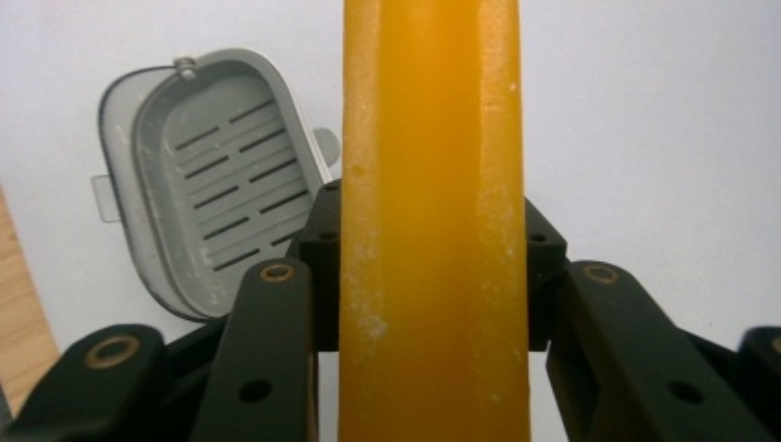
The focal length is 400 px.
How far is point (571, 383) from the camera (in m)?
0.074
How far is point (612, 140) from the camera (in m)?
0.250
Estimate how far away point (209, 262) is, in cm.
18.9
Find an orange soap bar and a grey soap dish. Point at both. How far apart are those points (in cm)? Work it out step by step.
Orange soap bar: at (433, 221), depth ≈ 7.1 cm
Grey soap dish: at (212, 174), depth ≈ 19.4 cm
Offset in the image plane ≈ 9.7 cm
Depth offset = 19.4 - 7.1 = 12.3 cm
Distance = √(offset in the image plane² + depth offset²) = √(9.7² + 12.3²) = 15.7 cm
